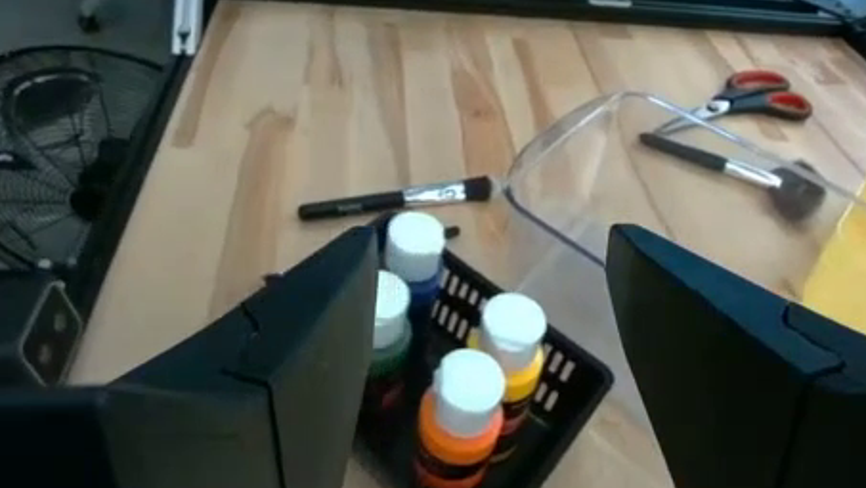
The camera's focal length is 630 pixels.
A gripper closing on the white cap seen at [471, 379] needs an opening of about 2.6 centimetres.
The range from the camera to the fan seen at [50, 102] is 103.8 centimetres.
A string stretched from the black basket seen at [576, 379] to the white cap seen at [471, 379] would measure 9.8 centimetres.
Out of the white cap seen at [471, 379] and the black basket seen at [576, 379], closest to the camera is the white cap.
